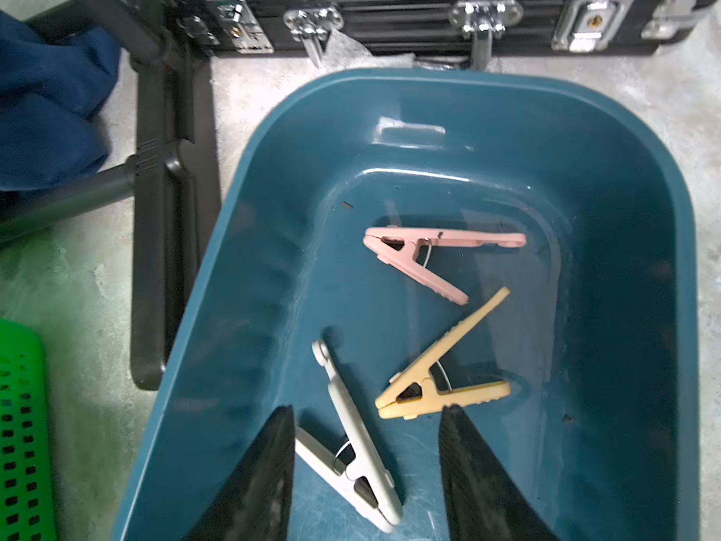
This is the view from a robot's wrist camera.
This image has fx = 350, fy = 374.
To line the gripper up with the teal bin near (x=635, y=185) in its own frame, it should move 10 centimeters right and 4 centimeters up.
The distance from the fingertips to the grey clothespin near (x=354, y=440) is 8 centimeters.
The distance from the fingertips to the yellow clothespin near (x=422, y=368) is 8 centimeters.
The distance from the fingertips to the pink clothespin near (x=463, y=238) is 11 centimeters.
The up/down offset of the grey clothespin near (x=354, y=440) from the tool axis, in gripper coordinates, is 7 centimeters down.
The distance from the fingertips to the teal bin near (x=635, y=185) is 13 centimeters.
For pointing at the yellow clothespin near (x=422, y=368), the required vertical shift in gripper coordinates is down.
